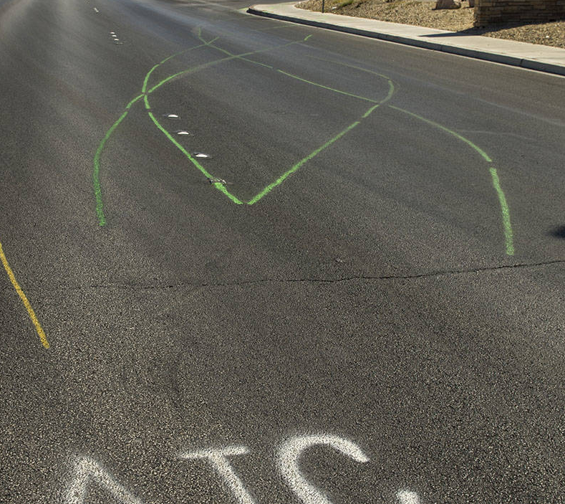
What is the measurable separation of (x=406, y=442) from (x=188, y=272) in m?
2.42

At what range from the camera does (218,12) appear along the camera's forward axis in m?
34.8

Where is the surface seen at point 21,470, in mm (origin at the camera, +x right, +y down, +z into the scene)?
(-1161, 974, 3576)

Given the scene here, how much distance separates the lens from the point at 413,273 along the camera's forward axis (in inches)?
237

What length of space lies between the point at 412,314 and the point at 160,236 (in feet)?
7.47

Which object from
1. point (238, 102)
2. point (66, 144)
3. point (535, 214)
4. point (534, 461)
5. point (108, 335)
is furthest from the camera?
point (238, 102)

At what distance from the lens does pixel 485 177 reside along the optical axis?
8688 mm

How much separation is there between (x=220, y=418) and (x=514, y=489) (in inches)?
55.2

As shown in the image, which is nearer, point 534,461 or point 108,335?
point 534,461

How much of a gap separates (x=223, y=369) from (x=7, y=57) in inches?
566

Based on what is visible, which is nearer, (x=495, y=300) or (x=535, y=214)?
(x=495, y=300)

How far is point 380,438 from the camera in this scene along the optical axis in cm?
395

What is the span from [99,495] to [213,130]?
7.64 meters

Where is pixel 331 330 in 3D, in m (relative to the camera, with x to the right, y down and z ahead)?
(0.30, 0.48, 5.04)

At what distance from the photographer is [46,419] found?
13.1ft

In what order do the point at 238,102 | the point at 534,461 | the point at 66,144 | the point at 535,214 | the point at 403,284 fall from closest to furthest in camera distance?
the point at 534,461
the point at 403,284
the point at 535,214
the point at 66,144
the point at 238,102

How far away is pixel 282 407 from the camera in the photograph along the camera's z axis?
4174 mm

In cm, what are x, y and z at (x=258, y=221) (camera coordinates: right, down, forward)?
(-20, -26, 702)

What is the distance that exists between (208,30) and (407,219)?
19.5 meters

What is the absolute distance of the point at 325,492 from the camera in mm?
3555

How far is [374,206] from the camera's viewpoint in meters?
7.59

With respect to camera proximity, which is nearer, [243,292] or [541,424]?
[541,424]

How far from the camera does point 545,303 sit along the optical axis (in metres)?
5.56
